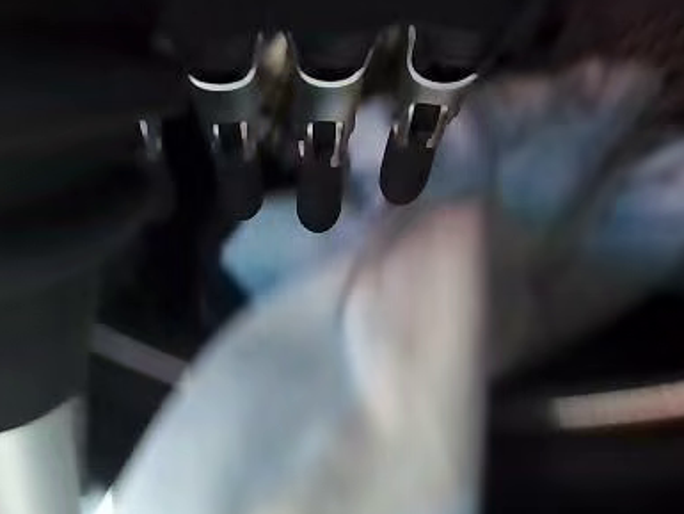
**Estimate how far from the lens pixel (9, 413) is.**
60 millimeters

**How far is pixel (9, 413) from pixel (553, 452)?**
139 millimeters

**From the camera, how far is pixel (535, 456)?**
155 millimeters

